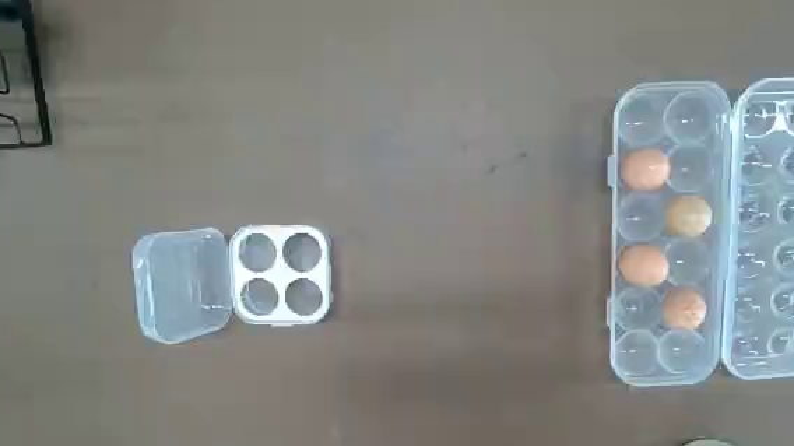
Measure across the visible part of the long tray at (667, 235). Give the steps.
Real span: about 26.5 cm
Edge pixels: (733, 106), (733, 373)
Span in pixels = 373 - 106 = 267 px
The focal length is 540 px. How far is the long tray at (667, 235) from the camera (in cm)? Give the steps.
Depth = focal length * real span / span in pixels = 540 * 26.5 / 267 = 53.6 cm
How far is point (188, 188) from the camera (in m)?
0.57
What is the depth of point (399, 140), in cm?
55.1
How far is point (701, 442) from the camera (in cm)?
59.5
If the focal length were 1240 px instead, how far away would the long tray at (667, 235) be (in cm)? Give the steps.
Depth = focal length * real span / span in pixels = 1240 * 26.5 / 267 = 123.1 cm
